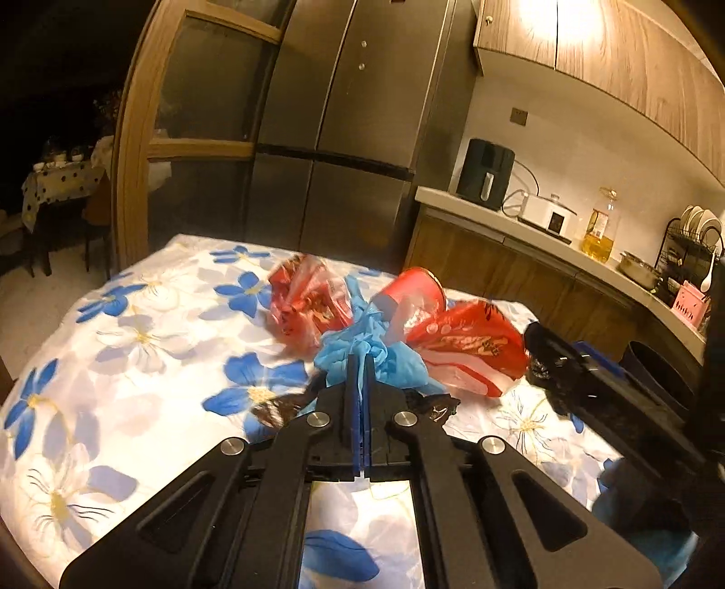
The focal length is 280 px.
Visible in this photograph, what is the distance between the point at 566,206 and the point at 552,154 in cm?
27.6

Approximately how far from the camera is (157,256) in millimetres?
381

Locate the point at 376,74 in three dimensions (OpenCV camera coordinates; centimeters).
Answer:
(5.1, -72.6, 70.6)

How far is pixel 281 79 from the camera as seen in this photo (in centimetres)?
86.3

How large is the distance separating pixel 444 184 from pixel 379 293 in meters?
1.134

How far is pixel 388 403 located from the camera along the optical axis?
0.310 feet

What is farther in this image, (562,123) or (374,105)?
(562,123)

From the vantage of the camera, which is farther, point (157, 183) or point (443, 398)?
point (157, 183)

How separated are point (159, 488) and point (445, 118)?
3.912 feet

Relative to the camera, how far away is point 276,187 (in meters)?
1.033

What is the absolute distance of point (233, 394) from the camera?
0.615ft

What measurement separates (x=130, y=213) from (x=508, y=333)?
3.592 ft

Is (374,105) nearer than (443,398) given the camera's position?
No

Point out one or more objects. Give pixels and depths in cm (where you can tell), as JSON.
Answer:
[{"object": "red wrapper", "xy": [471, 349], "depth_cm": 20.2}, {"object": "floral tablecloth", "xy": [136, 354], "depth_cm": 18.1}, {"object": "red paper cup", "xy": [417, 290]}, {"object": "crumpled red film", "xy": [304, 295]}, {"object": "crumpled blue glove", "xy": [345, 345]}]

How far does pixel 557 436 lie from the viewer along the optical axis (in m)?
0.216

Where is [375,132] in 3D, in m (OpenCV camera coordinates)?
(0.047, -0.521, 0.785)

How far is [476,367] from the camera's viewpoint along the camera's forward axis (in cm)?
21.2

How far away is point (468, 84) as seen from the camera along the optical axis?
38.42 inches
